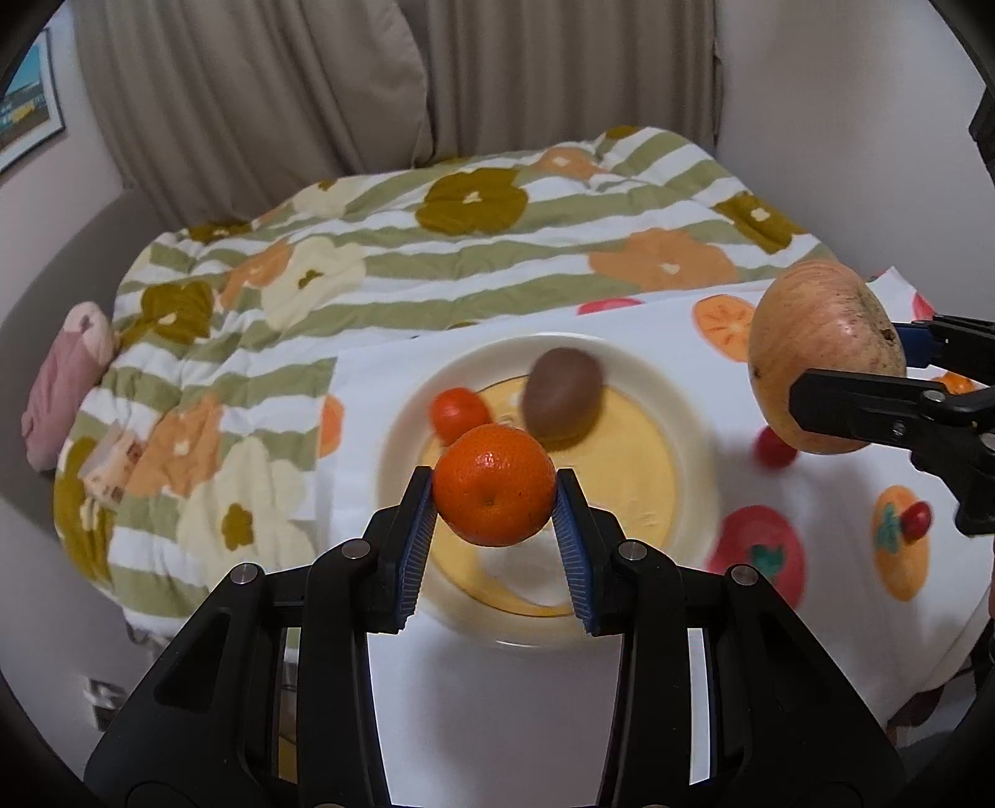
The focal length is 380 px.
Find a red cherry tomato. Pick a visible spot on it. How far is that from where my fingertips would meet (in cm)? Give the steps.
Where the fingertips would meet: at (493, 481), depth ≈ 13.1 cm
Red cherry tomato: at (458, 411), depth ≈ 22.2 cm
Ahead = object depth - fingertip depth = 22.2 - 13.1 = 9.1 cm
Right of the fingertips ≈ -2.1 cm
Down from the fingertips ≈ -1.7 cm
Total distance = sqrt(ahead^2 + right^2 + down^2) = sqrt(9.1^2 + (-2.1)^2 + (-1.7)^2) = 9.5 cm
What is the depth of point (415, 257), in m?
0.72
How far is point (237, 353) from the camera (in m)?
0.64
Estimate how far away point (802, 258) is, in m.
0.57
